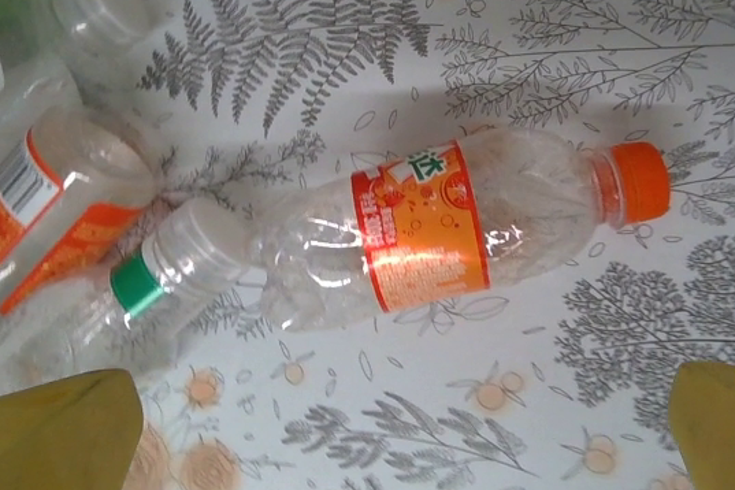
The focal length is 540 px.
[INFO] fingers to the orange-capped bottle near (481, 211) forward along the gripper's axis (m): 0.09
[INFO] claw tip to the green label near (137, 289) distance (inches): 6
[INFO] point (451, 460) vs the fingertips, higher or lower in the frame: lower
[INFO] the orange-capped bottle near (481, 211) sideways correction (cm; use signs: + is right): +3
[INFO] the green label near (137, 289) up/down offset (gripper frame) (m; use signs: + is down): +0.06
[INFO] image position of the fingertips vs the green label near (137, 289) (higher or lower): lower
